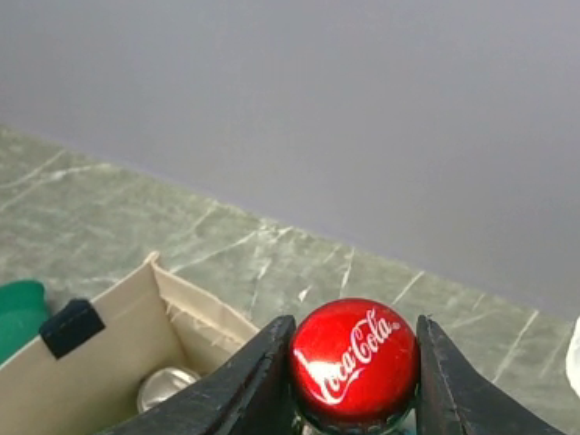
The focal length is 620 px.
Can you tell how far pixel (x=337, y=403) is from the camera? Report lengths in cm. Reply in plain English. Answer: The camera is separated from pixel (x=337, y=403) by 11.8 cm.
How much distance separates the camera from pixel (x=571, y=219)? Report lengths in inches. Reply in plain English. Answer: In camera coordinates, pixel (x=571, y=219) has a depth of 23.8 in.
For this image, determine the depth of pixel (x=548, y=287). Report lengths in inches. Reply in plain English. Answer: The z-distance from the camera to pixel (x=548, y=287) is 27.1 in.
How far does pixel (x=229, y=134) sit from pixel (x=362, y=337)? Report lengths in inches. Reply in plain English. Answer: A straight line from pixel (x=362, y=337) to pixel (x=229, y=134) would be 25.0 in long.
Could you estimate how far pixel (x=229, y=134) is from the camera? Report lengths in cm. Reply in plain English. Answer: The range from the camera to pixel (x=229, y=134) is 74.0 cm.
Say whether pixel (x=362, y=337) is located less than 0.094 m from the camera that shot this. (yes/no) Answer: No.
